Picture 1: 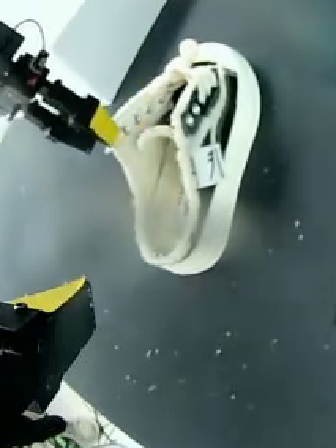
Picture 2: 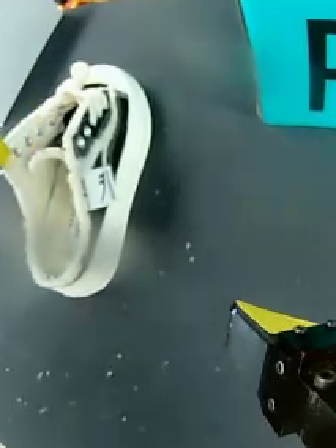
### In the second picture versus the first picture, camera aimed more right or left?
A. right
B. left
A

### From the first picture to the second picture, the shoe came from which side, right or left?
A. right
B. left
A

